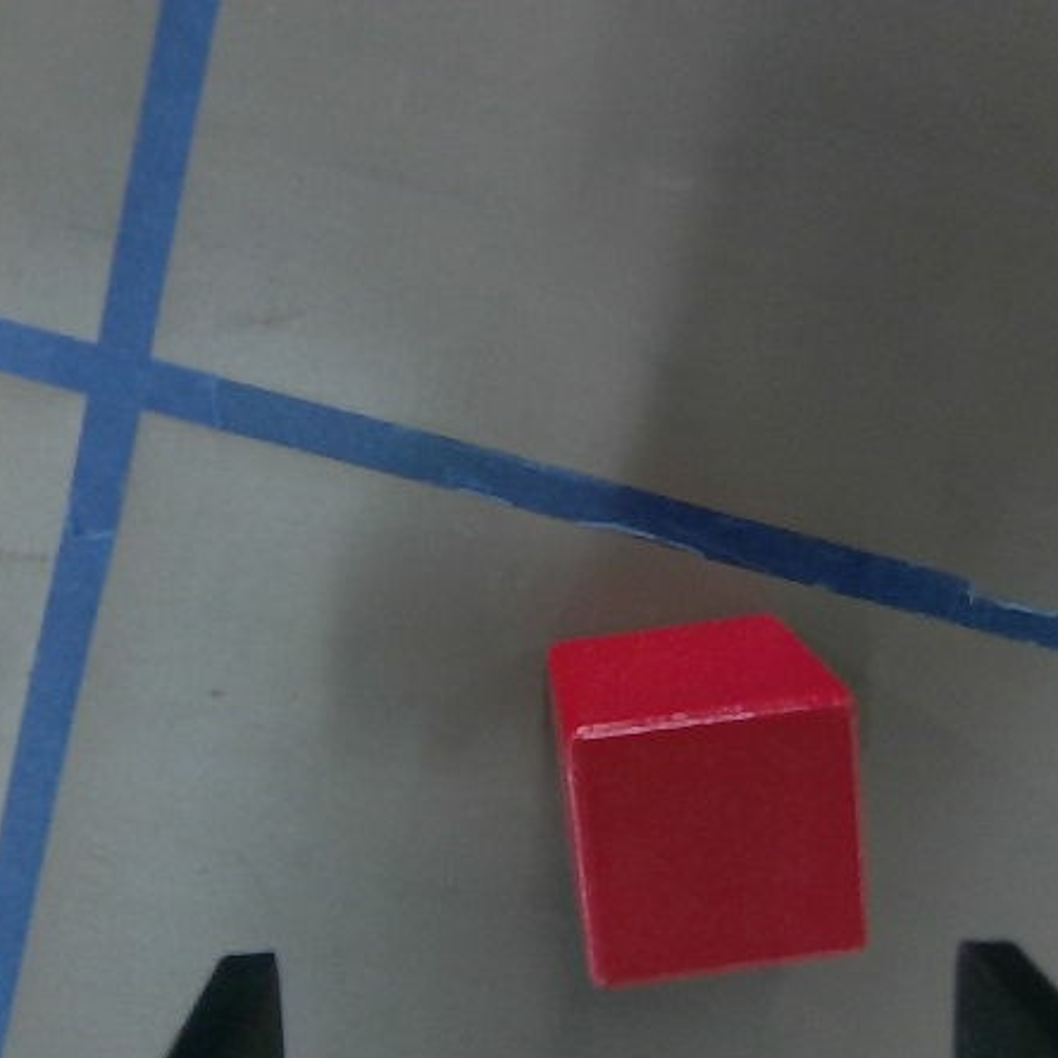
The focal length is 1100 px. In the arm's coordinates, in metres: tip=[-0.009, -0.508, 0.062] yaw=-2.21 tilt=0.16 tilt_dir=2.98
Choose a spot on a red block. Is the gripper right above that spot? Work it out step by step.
Red block: at (704, 732)
Where the gripper would land: (596, 922)
Gap right in the image ≈ 0.016 m
Gap up in the image ≈ 0.031 m
Image right, in the arm's axes = (cos(yaw), sin(yaw)) = (cos(-2.21), sin(-2.21)) = (-0.597, -0.803)
Image up, in the arm's axes = (-sin(yaw), cos(yaw)) = (0.803, -0.597)
Move = gap right · image right + gap up · image up = 0.016 · (-0.597, -0.803) + 0.031 · (0.803, -0.597) = (0.015, -0.031) m
Goal = tip + move = (-0.009, -0.508) + (0.015, -0.031) = (0.006, -0.539) m
Length of the move = √(0.015² + (-0.031)²) = 0.034 m
Lined up (within 0.02 m)? 0.034 ≥ 0.02, so no
